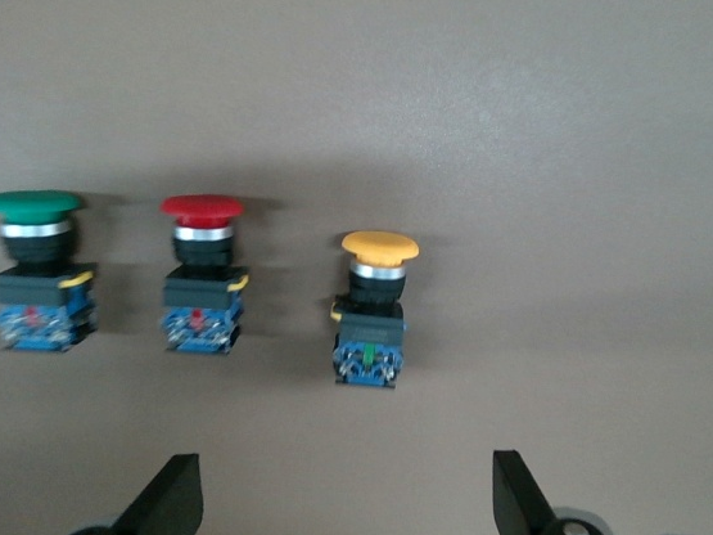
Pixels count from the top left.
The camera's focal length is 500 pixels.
> How far does the camera sit from the spot at (x=279, y=196)?
I'd say 27.0 cm.
> How far does the camera sit from the spot at (x=107, y=72)?
I'd say 25.6 cm.
> How far does the camera sit from the spot at (x=636, y=297)?
I'd say 28.0 cm.
> How far does the camera sit from the spot at (x=188, y=147)?
I'd say 26.5 cm.
> How far does the camera sit from the spot at (x=320, y=40)?
I'd say 25.2 cm.
